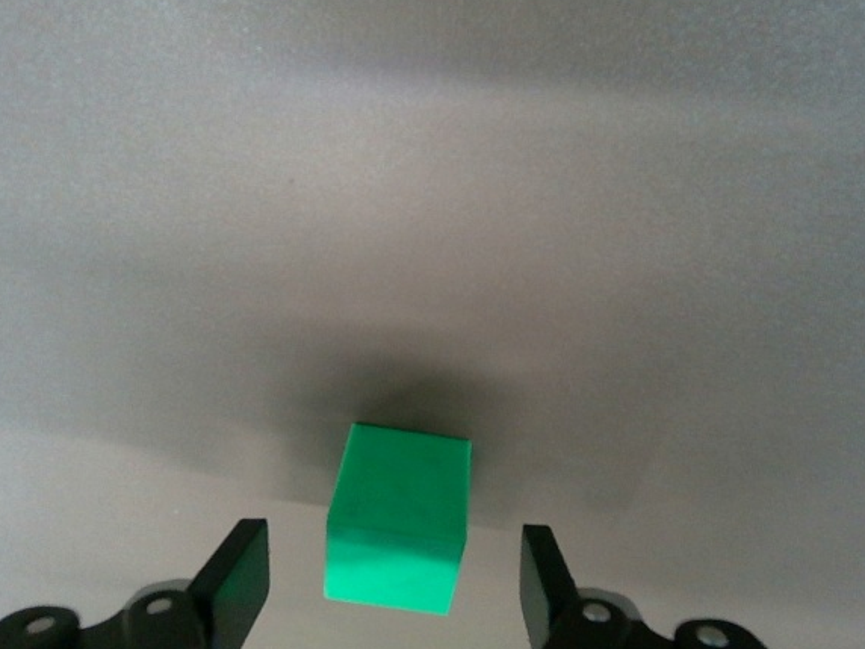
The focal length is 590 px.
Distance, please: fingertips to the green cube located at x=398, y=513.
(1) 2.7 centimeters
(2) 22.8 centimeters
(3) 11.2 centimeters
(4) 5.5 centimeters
1
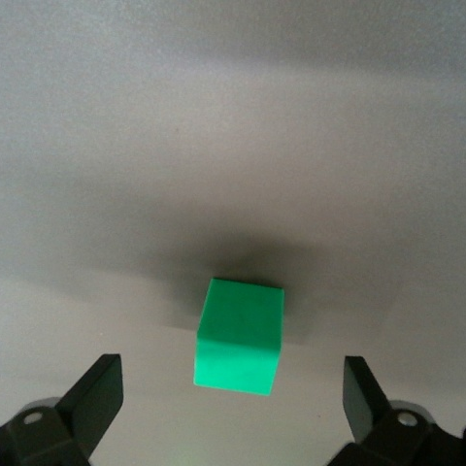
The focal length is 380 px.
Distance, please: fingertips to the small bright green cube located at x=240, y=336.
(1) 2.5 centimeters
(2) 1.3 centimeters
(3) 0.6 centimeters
1
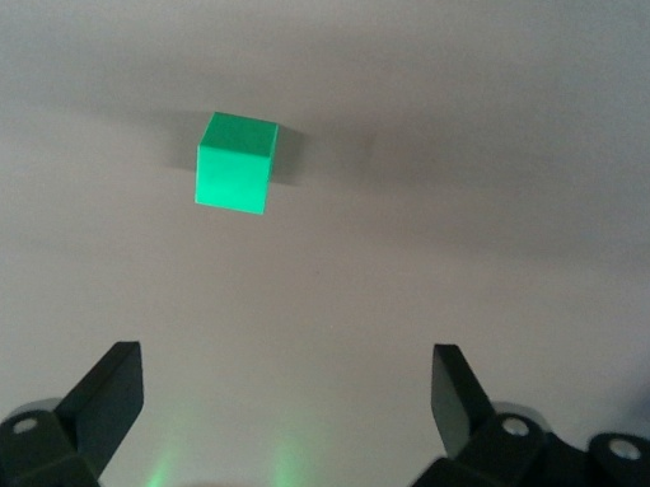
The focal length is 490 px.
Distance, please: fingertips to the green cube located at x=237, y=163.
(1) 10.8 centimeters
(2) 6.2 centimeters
1
